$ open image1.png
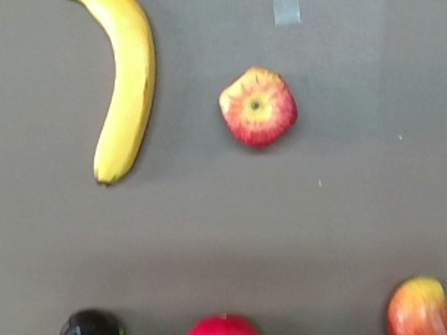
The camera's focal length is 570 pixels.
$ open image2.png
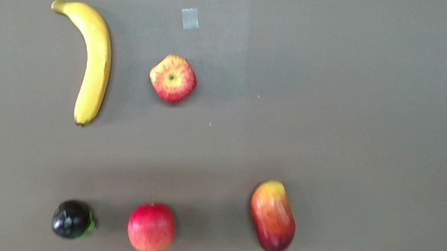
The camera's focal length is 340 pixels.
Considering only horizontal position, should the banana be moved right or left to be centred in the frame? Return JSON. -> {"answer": "right"}
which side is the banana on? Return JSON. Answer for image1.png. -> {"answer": "left"}
